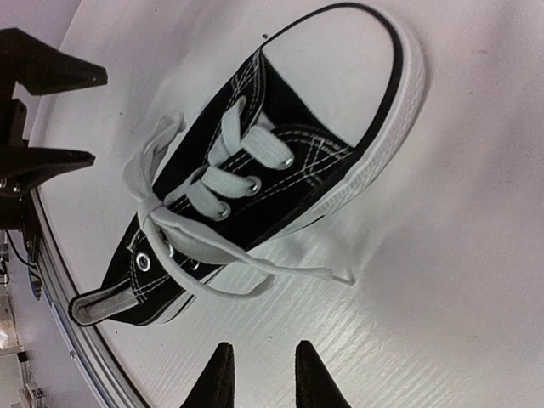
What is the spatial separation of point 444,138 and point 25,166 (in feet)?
0.715

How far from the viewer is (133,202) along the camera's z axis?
23.3 centimetres

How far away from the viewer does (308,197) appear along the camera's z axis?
11.6cm

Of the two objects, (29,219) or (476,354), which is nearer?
(476,354)

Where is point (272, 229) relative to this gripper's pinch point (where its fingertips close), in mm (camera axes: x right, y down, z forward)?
(1, -40, 33)

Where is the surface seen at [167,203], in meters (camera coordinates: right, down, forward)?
(-0.043, 0.000, 0.124)

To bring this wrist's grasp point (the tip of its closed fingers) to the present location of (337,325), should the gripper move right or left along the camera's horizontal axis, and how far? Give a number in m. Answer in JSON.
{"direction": "right", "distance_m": 0.035}

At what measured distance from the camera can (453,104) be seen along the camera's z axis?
0.111 m

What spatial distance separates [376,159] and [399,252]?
1.88 inches

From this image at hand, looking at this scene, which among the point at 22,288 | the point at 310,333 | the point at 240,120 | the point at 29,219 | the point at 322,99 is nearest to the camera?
the point at 322,99

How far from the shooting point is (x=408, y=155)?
0.124 m

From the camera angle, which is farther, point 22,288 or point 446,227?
point 22,288

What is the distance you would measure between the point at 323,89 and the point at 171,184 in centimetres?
10.0

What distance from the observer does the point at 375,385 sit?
0.415ft

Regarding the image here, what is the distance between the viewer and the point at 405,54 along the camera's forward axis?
90mm

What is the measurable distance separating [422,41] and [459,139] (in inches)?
2.12

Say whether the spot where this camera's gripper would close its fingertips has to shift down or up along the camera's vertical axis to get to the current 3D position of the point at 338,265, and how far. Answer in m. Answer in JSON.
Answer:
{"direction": "up", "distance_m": 0.021}

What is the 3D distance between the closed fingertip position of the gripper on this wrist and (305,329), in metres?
0.060

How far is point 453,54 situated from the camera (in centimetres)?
10.9

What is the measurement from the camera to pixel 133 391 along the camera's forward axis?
238mm

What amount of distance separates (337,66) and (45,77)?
19.1cm

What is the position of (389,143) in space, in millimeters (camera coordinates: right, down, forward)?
(48, -24, 105)

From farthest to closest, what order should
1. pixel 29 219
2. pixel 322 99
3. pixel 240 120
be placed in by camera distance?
pixel 29 219 > pixel 240 120 > pixel 322 99

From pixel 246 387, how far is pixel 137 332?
0.122 meters

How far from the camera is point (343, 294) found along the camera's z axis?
0.139 m

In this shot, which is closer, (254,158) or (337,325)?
(254,158)

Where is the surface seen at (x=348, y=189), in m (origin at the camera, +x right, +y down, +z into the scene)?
(0.033, -0.006, 0.115)
